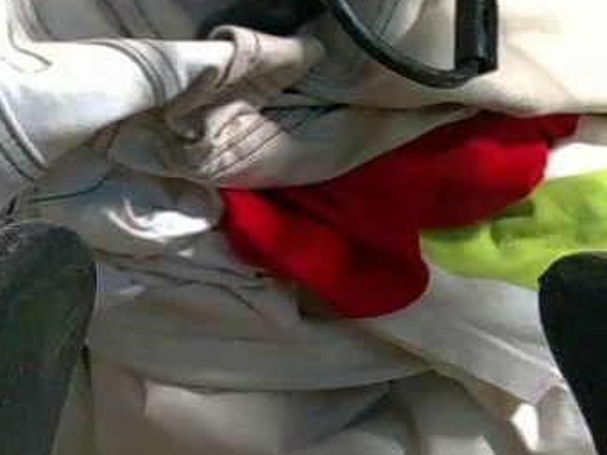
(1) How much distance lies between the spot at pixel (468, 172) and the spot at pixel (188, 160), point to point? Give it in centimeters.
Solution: 11.6 cm.
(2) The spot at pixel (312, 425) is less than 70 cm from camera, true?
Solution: Yes.
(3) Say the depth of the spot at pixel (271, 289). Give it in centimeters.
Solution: 31.1 cm.
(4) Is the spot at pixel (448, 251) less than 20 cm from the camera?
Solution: No.
